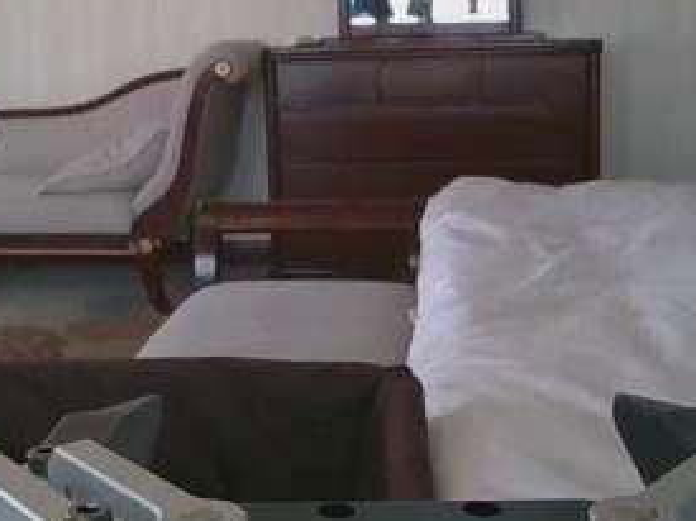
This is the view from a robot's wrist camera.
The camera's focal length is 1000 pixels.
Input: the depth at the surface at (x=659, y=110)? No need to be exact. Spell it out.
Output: Twelve feet.
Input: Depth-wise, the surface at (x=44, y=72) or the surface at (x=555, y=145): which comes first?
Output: The surface at (x=555, y=145).
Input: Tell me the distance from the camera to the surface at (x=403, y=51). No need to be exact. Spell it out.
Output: Eleven feet.
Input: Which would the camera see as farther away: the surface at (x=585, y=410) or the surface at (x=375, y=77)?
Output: The surface at (x=375, y=77).
